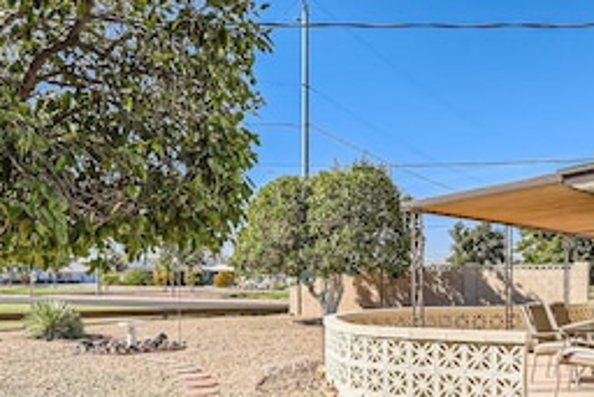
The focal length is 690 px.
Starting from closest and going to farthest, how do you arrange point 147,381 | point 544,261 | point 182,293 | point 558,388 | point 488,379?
1. point 488,379
2. point 558,388
3. point 147,381
4. point 544,261
5. point 182,293

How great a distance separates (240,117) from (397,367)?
3.63 meters

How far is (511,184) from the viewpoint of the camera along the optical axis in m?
7.66

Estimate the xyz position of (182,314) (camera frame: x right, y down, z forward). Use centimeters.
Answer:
(-373, 400, 2363)

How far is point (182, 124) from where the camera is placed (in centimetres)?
483

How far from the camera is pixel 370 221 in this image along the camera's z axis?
67.4 ft

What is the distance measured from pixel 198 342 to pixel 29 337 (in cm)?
386

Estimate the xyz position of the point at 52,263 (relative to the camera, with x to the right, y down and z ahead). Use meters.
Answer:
(-1.58, 0.45, 4.78)

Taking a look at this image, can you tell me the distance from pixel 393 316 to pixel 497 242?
105 feet

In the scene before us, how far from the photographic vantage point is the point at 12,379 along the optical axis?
10.5 metres

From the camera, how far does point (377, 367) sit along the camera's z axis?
756 centimetres

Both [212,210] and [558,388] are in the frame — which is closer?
[212,210]

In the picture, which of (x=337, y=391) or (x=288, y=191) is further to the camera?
(x=288, y=191)

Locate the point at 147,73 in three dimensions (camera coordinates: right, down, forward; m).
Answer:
(-0.99, -0.84, 5.03)

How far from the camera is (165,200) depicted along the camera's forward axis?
4.62 meters

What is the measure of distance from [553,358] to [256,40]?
25.2 feet

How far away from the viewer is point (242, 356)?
12984 mm

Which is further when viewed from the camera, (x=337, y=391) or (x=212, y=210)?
(x=337, y=391)

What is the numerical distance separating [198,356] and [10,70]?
9129 millimetres

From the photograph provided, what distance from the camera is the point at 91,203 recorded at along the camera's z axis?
461cm

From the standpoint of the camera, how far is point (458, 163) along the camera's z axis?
32491 mm

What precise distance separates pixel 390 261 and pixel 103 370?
11.1m

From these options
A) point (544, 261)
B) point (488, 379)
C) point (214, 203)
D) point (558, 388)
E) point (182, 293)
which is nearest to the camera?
point (214, 203)
